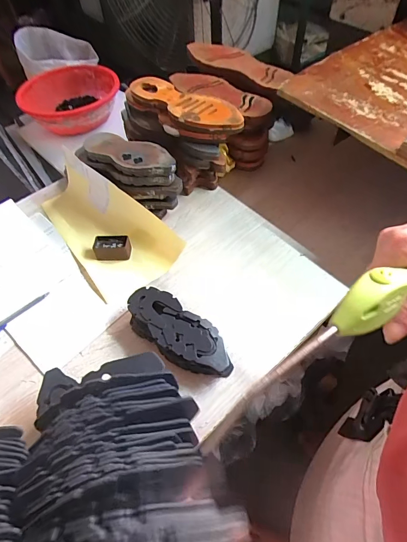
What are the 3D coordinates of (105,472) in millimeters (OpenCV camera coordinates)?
(-58, 119, 207)

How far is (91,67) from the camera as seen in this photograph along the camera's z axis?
64.00 inches

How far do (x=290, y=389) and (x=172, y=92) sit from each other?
2.873ft

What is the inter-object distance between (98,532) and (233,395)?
1.236 ft

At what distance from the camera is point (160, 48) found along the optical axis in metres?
1.172

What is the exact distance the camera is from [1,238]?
2.465ft

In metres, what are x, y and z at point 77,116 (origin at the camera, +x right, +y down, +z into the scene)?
(-0.494, -0.607, 1.374)

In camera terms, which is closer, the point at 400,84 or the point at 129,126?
the point at 400,84

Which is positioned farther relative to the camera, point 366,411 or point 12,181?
point 12,181

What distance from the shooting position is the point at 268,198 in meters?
0.784

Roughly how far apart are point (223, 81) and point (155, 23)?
1.683ft

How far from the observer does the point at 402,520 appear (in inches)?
11.03

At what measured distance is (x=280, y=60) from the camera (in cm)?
223.3

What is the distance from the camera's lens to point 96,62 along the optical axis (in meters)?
1.666

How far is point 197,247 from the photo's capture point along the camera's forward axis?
71.2cm

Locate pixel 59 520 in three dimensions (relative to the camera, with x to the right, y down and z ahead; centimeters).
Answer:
(-8.0, 13.8, 19.4)

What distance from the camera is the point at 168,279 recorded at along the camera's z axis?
67.6 cm

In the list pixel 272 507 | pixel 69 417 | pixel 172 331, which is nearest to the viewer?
pixel 69 417

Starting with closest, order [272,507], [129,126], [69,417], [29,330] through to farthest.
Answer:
[69,417]
[29,330]
[129,126]
[272,507]

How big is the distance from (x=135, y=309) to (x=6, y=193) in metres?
0.969

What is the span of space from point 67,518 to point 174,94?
2.534 feet

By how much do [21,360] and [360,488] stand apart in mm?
532

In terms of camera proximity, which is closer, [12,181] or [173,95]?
[173,95]
